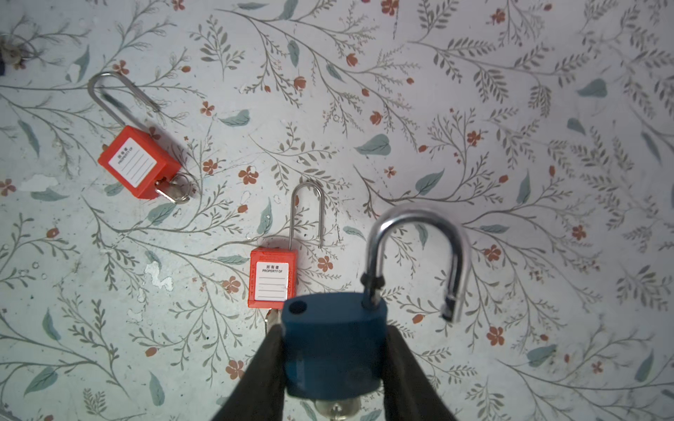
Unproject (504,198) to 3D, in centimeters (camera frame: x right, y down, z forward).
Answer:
(16.6, -0.5, 23.1)

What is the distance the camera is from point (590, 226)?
0.770ft

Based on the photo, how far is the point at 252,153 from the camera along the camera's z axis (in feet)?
0.719

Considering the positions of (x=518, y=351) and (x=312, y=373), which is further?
(x=518, y=351)

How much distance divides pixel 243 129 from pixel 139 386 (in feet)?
0.786

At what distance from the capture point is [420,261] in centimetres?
22.7

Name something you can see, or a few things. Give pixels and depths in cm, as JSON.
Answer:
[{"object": "silver key", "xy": [337, 407], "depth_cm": 8.8}, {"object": "steel shackle", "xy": [376, 254], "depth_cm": 7.8}]

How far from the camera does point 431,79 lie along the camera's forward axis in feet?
0.745

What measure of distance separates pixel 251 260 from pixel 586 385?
345 mm

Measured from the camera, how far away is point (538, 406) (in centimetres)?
23.1

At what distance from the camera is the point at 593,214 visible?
235 mm

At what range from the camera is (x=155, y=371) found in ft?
0.709

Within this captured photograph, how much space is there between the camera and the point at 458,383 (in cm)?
22.9

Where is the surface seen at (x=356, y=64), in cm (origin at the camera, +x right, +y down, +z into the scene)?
(2.0, -12.3, 22.4)

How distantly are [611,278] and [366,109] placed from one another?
291 millimetres

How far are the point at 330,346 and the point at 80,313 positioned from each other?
0.269m

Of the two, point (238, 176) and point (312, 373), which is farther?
point (238, 176)
